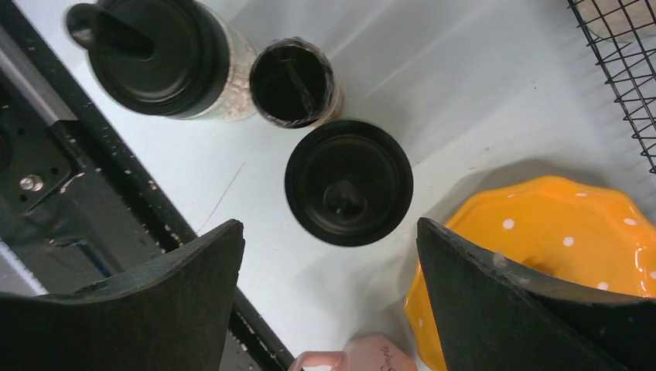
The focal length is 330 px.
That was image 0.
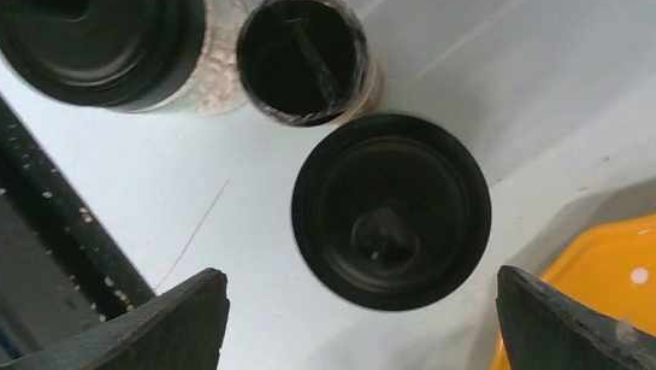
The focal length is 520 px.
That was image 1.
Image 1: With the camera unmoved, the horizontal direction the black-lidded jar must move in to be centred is right.
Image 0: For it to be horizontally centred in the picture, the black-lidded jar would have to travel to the right.
